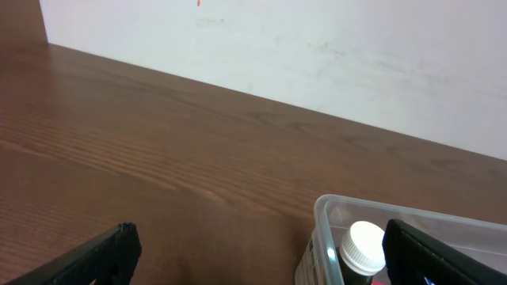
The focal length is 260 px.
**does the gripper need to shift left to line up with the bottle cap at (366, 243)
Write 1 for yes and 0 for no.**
0

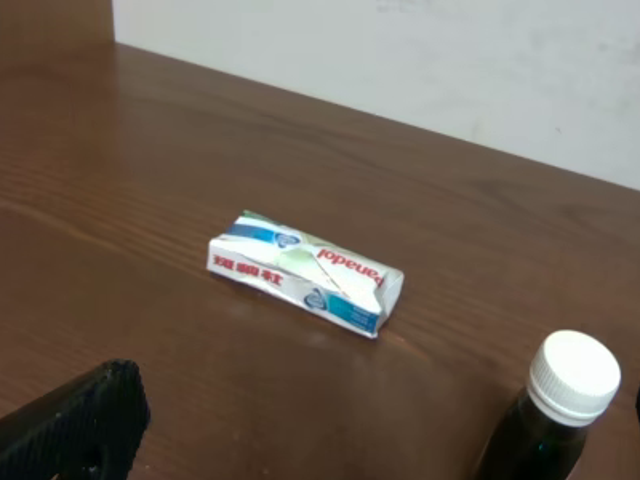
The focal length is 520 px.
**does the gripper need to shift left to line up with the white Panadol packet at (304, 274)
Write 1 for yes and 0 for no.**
1

